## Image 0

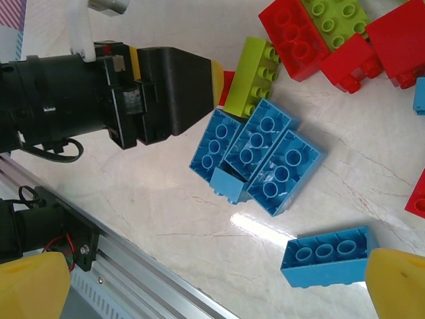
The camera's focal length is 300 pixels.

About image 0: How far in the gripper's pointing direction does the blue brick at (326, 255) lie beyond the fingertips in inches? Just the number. 3.5
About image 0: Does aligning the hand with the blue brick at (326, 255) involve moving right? yes
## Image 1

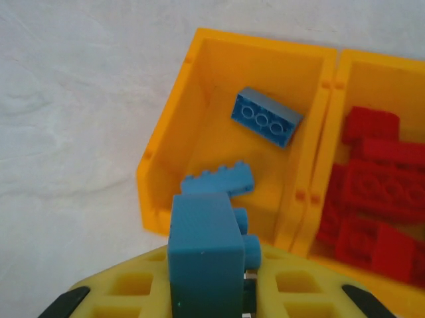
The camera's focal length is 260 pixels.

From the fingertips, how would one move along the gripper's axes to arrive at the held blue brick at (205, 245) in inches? 0.1 left, 1.1 up and 0.9 back
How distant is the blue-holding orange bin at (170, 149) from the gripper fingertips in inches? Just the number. 5.4
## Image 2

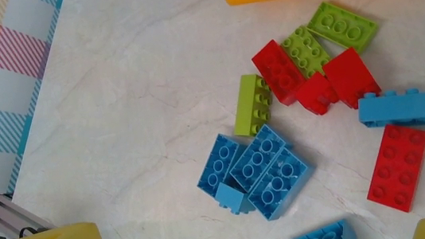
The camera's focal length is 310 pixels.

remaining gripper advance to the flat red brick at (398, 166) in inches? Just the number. 5.3
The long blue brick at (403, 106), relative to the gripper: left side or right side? right
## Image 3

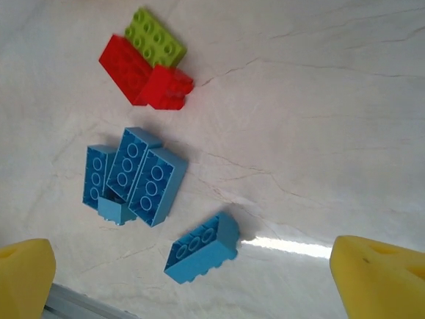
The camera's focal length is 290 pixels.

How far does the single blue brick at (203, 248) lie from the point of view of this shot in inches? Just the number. 8.4
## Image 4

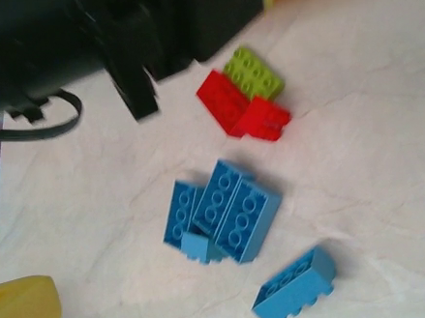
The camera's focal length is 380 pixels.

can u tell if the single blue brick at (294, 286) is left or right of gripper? right
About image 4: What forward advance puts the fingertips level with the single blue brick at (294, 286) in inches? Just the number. 5.1
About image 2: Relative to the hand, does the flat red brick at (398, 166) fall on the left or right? right
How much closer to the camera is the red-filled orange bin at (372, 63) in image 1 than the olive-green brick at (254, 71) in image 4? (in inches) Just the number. 5.8
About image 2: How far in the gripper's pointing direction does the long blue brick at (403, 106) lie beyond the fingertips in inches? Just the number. 5.9
